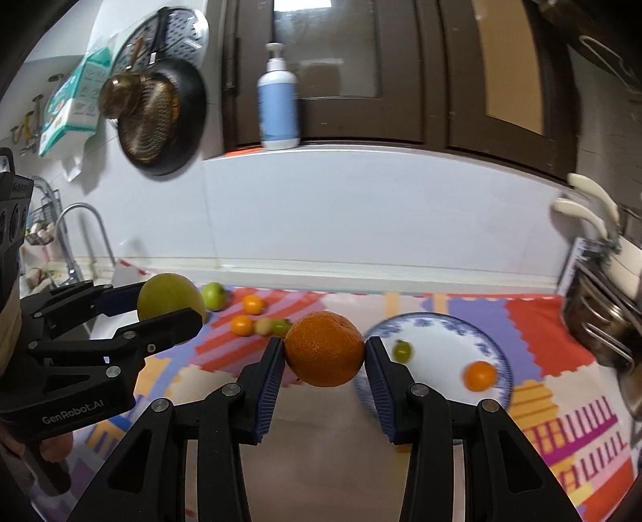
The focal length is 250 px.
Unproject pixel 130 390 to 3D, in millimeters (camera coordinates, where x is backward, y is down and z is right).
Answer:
(-61, 41, -70)

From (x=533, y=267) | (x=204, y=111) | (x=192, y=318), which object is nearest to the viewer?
(x=192, y=318)

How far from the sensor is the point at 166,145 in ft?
0.967

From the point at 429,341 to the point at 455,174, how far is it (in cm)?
24.6

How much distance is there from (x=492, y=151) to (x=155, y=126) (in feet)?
1.873

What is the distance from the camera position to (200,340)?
0.330m

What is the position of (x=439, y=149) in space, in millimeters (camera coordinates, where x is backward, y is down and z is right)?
(-347, -213, 194)

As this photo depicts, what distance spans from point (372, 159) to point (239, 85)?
28.2cm

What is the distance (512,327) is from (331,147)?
0.413m

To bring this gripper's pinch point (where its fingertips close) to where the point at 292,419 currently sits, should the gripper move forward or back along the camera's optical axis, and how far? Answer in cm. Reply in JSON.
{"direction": "forward", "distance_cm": 10.1}

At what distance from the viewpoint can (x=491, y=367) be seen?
229 mm

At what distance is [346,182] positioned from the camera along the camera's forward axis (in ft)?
1.115

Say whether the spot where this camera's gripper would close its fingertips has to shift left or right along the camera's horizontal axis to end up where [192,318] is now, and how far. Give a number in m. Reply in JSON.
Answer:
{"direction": "left", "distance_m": 0.070}

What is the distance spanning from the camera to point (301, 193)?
357 mm

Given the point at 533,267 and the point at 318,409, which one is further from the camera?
the point at 533,267

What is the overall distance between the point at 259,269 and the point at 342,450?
32.3 centimetres

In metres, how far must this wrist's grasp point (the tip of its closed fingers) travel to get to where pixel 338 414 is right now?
0.155

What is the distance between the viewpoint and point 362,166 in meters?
0.324

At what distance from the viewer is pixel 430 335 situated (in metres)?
0.326

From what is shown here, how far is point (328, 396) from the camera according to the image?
257 mm

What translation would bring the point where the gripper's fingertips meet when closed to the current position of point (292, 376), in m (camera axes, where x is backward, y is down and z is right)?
(-0.153, 0.085, -0.040)

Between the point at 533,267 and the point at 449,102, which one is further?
the point at 533,267

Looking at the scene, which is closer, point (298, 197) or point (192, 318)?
point (192, 318)

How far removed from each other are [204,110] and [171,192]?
0.541ft

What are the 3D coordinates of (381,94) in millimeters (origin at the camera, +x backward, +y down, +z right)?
(-317, -297, 94)

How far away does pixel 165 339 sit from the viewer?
9.7cm

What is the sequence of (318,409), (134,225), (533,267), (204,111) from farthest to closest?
(134,225)
(533,267)
(204,111)
(318,409)
